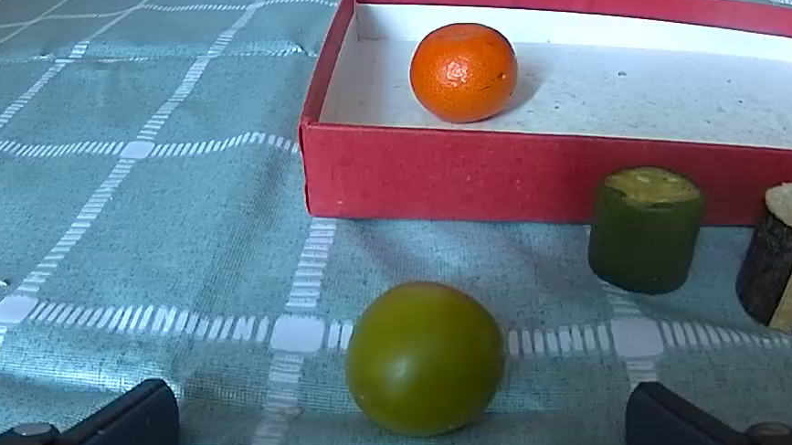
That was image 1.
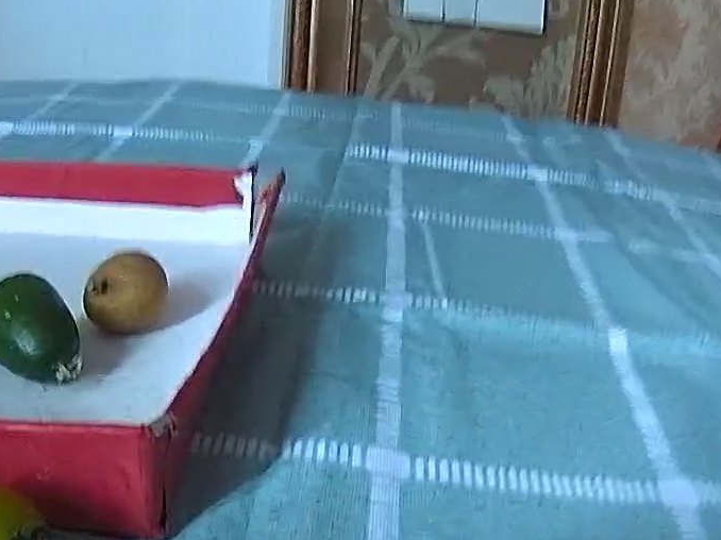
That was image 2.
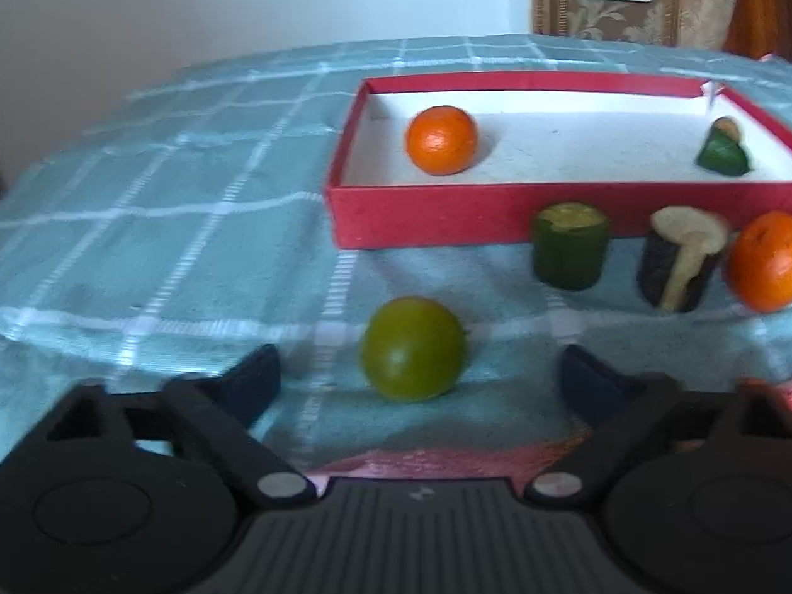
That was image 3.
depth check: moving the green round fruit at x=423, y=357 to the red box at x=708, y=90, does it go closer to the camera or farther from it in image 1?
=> Farther.
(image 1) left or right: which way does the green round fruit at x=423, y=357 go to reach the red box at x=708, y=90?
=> Right.
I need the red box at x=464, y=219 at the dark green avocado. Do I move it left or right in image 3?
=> Right.
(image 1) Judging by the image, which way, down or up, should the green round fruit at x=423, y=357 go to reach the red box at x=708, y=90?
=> Up.
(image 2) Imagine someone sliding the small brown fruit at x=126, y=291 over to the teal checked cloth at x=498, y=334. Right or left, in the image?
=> Right.
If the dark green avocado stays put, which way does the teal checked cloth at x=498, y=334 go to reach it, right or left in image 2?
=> Left.
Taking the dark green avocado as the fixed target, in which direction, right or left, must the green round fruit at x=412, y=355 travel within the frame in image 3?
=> Right.
